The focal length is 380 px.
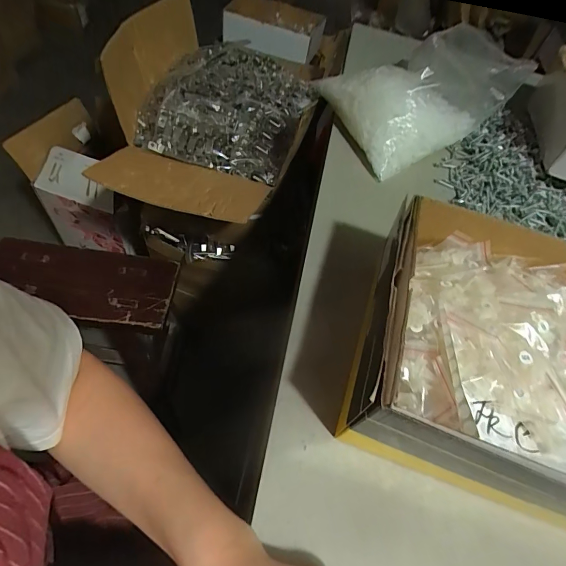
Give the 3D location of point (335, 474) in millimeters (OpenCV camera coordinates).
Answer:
(42, 156, 308)

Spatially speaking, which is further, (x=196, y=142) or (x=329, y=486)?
(x=196, y=142)

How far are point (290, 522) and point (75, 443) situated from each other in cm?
18.3

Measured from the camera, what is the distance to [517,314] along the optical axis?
311 millimetres

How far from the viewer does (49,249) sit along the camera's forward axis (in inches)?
28.33

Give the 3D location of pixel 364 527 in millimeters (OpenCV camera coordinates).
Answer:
(63, 188, 291)

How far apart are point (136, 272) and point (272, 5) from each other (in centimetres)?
85.0

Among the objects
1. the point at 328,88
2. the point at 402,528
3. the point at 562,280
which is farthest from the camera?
the point at 328,88

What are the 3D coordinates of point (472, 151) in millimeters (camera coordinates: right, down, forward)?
(289, -201, 575)

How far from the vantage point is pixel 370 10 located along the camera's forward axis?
1.843 metres

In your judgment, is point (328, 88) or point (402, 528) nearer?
point (402, 528)

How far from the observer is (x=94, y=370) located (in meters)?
0.351

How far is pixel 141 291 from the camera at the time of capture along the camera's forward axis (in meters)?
0.711

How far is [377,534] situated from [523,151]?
1.763ft

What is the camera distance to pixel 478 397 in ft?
0.928

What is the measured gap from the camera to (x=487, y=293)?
0.319 meters

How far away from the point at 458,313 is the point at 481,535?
6.88 inches

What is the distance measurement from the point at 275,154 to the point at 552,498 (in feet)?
2.035

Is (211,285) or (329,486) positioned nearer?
(329,486)

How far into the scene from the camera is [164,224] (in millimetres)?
821

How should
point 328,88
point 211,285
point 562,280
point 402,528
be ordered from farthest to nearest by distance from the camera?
point 211,285 → point 328,88 → point 562,280 → point 402,528

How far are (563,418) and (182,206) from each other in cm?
53.8

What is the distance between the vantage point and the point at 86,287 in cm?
68.9
